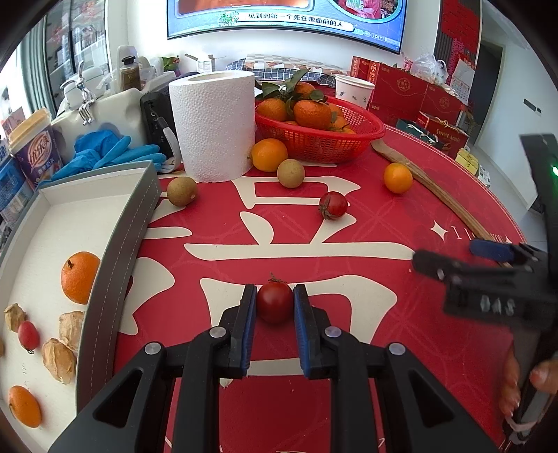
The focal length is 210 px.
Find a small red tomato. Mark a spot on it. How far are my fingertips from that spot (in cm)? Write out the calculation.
Where the fingertips would meet: pixel (273, 293), depth ≈ 13.1 cm
Small red tomato: pixel (332, 206), depth ≈ 15.8 cm
Ahead = object depth − fingertip depth = 15.8 − 13.1 = 2.7 cm
Right of the fingertips ≈ 4.5 cm
Down from the fingertips ≈ -5.9 cm
Straight-line distance = √(ahead² + right² + down²) = √(2.7² + 4.5² + (-5.9)²) = 7.9 cm
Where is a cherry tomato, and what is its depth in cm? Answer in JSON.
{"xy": [274, 299], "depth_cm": 10.7}
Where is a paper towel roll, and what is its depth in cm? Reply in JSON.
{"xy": [213, 104], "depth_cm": 14.0}
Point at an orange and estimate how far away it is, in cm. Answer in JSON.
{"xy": [398, 176], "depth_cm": 18.3}
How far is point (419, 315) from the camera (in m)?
0.120
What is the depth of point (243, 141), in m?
0.181
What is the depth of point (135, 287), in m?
0.126
